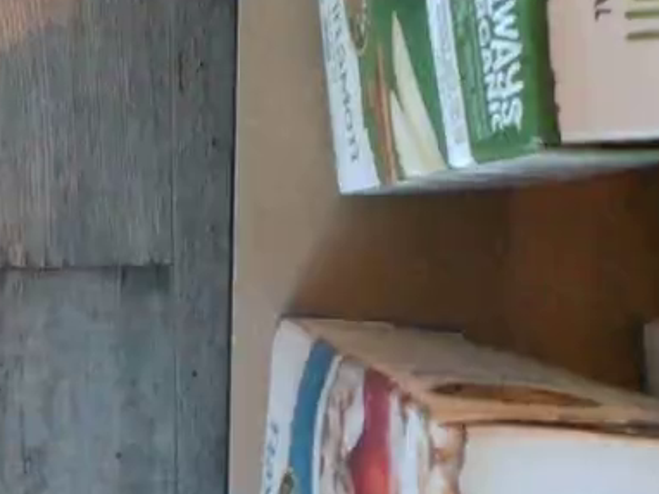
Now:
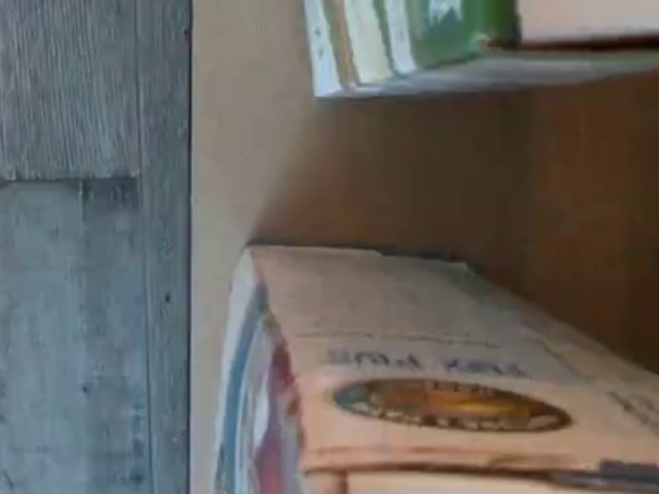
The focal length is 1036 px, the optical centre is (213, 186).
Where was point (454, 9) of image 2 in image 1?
[515, 122]
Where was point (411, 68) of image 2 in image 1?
[467, 162]
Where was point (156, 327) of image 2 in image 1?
[184, 399]
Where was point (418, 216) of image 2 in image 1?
[424, 296]
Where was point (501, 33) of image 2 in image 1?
[548, 138]
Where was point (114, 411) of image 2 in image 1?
[145, 476]
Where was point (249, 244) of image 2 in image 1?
[283, 317]
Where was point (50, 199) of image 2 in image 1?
[92, 284]
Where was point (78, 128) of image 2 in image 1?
[118, 222]
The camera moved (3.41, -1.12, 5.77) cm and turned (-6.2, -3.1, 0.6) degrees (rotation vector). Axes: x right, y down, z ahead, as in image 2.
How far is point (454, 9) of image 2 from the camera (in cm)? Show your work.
Same point in image 1: (515, 122)
Lens distortion: small
Without the rotation = (515, 122) rotated by (6.2, 3.1, -0.6) degrees = (580, 3)
Disparity in x = 580 - 454 = 126 px
Pixels from centre = 580 - 213 = 367 px
Depth = (focal length * move right - pixels from centre * move ahead) / disparity = (1036 * 3.41 - 367 * 5.77) / 126 = (3532.76 - 2117.59) / 126 = 1415.17 / 126 = 11.2 cm
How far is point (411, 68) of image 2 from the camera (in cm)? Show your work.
Same point in image 1: (467, 162)
Lens distortion: small
Without the rotation = (467, 162) rotated by (6.2, 3.1, -0.6) degrees = (529, 45)
Disparity in x = 529 - 411 = 118 px
Pixels from centre = 529 - 213 = 316 px
Depth = (focal length * move right - pixels from centre * move ahead) / disparity = (1036 * 3.41 - 316 * 5.77) / 118 = (3532.76 - 1823.32) / 118 = 1709.44 / 118 = 14.5 cm
